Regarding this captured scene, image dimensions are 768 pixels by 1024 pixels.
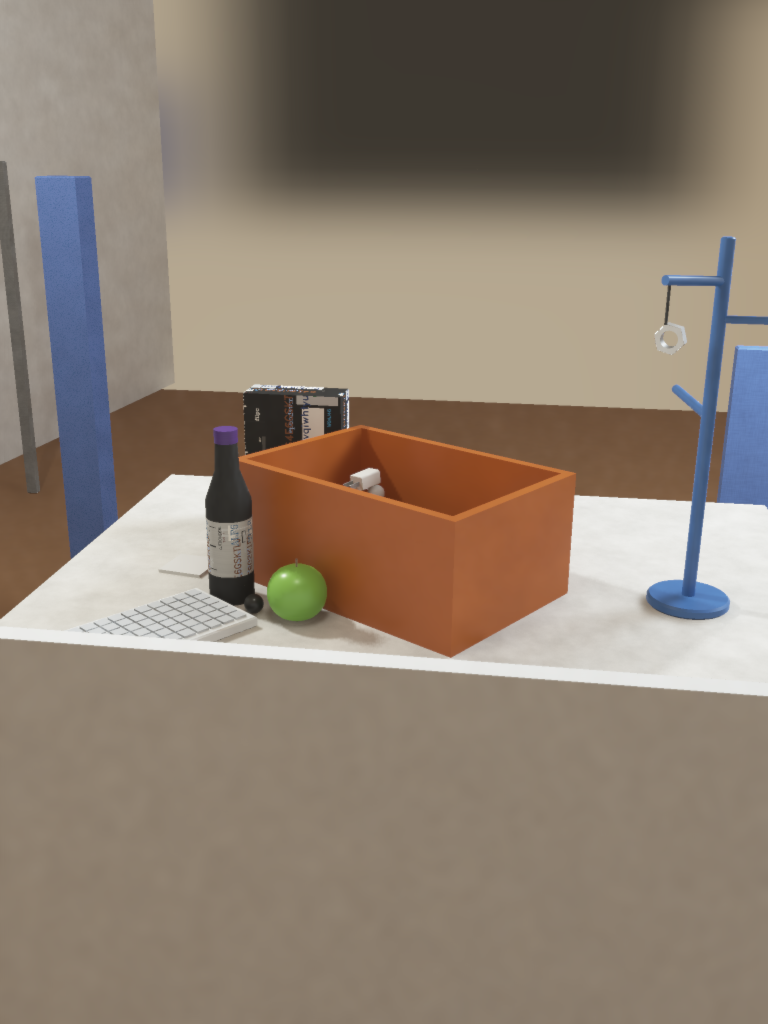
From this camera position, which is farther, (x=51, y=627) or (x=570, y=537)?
(x=570, y=537)

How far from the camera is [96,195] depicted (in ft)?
17.24

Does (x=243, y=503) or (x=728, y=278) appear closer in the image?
(x=728, y=278)

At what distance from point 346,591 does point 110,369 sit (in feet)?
14.94

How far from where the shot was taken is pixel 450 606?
3.936 feet

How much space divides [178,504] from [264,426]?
25.7 centimetres

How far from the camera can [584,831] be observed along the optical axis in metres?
0.77

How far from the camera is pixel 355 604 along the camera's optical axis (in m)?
1.31

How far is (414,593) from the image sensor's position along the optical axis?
1.23 m

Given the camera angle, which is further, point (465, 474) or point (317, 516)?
point (465, 474)

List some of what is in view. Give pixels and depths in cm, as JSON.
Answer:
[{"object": "nut", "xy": [663, 345], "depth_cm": 121.4}, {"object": "bottle", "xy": [229, 524], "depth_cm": 131.8}]

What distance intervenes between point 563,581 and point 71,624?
25.25 inches

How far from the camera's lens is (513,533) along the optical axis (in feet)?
4.15

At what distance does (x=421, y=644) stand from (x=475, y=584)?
0.326ft

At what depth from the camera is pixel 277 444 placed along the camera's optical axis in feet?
5.24

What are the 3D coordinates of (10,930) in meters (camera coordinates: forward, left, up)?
(0.886, 0.320, -0.359)

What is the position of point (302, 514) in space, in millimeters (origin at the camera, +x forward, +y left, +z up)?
(1331, 105, -3)

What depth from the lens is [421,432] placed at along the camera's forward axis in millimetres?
5252
